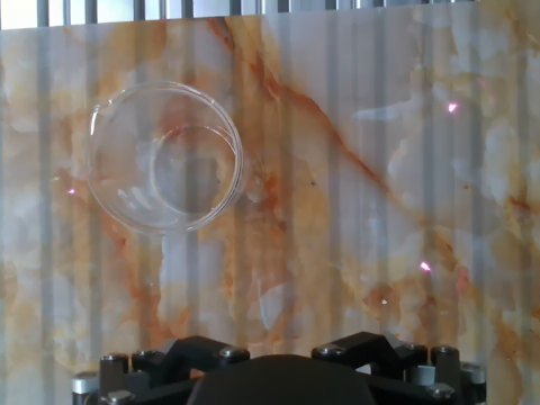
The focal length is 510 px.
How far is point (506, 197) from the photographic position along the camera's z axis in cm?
42.2

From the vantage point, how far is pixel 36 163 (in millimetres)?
431

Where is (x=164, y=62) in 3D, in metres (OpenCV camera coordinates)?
(-0.088, -0.117, 0.428)

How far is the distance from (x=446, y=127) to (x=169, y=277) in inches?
10.39

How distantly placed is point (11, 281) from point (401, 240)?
0.325 m

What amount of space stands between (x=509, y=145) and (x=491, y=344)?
0.552 feet

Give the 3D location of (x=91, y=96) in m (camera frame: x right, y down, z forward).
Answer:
(-0.148, -0.088, 0.429)

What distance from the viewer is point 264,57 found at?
426mm

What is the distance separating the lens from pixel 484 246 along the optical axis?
16.65 inches

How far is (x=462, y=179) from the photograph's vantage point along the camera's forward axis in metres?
0.423

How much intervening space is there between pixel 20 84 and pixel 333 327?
1.080 ft

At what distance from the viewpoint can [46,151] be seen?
1.412 feet

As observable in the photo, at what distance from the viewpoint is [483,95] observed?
42.1cm

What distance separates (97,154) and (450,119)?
297 millimetres

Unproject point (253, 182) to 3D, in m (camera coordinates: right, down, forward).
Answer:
(-0.014, -0.017, 0.427)

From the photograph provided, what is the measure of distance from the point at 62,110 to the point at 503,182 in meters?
0.373

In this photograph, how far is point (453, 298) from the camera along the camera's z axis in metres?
0.424

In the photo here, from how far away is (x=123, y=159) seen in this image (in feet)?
1.408
